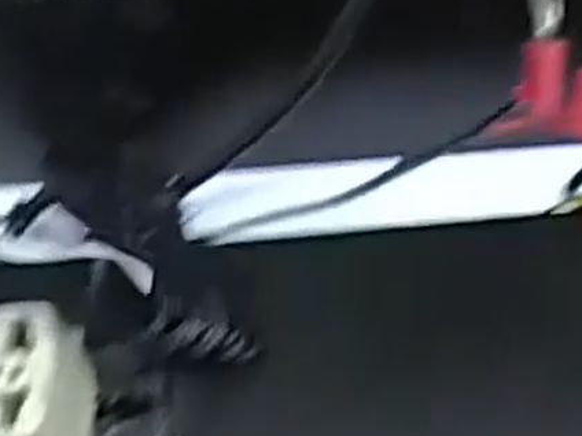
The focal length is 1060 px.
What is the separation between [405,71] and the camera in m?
0.365

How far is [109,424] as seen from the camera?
11.58 inches

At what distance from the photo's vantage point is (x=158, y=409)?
0.967ft

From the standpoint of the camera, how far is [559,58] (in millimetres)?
235

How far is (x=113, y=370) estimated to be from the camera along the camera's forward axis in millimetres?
302

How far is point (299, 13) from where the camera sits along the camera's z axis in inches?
13.33

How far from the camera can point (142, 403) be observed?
0.297 meters

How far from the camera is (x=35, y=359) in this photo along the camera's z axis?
0.896 feet

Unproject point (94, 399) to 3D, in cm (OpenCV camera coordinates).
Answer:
(-5.3, 5.0, 29.6)

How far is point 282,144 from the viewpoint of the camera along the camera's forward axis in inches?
15.04

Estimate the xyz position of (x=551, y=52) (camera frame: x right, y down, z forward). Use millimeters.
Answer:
(59, -37, 235)
